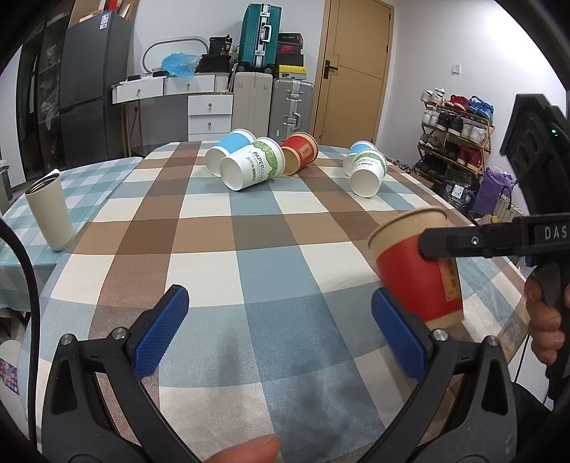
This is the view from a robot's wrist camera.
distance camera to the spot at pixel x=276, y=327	15 centimeters
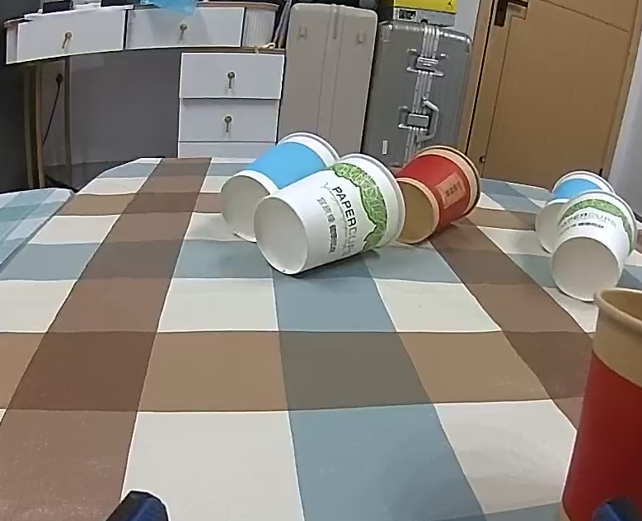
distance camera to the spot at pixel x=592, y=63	244 centimeters
